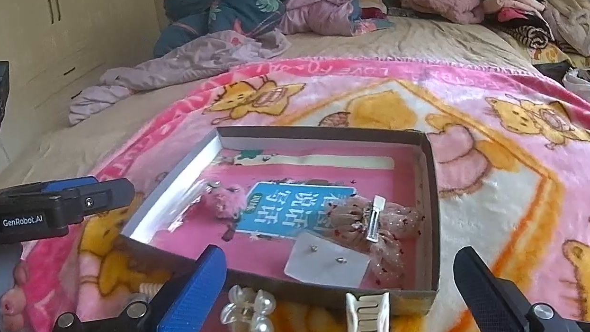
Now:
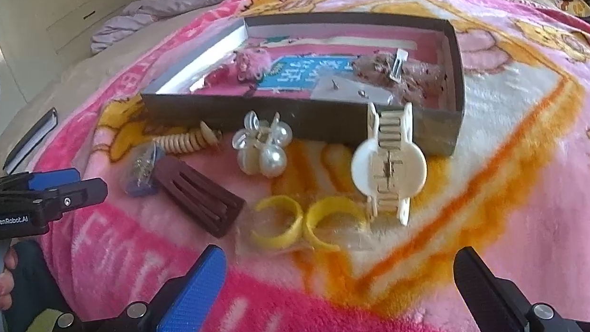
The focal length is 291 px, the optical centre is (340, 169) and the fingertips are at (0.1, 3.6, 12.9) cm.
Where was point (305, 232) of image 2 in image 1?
out of view
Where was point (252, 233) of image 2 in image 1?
out of view
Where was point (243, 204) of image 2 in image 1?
out of view
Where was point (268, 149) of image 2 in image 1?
[255, 324]
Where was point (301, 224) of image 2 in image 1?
out of view
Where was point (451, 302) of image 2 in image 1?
out of view
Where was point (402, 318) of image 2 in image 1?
out of view
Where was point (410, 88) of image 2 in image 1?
[388, 245]
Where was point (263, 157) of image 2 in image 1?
[252, 331]
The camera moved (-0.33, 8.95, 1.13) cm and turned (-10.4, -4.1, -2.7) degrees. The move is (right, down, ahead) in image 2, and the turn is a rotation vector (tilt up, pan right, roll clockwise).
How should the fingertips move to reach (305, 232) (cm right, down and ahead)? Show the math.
Same point in image 1: out of view, so can't triangulate
Depth ≈ 17.0 cm
Right of the camera = (x − centre x) × depth / focal length = (305 − 340) × 17.0 / 291 = -2.0 cm
Down from the camera = (y − centre y) × depth / focal length = (232 − 169) × 17.0 / 291 = 3.7 cm
Offset = (right, down, depth) − fingertips = (-2.0, 3.7, 17.0) − (0.1, 3.6, 12.9) = (-2.1, 0.1, 4.1) cm
Between the fingers? no
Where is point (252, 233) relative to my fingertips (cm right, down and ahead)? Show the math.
Same point in image 1: out of view, so can't triangulate
Depth ≈ 17.2 cm
Right of the camera ≈ -5.4 cm
Down from the camera ≈ 4.0 cm
Offset = (right, down, depth) − fingertips = (-5.4, 4.0, 17.2) − (0.1, 3.6, 12.9) = (-5.5, 0.4, 4.3) cm
Between the fingers? no
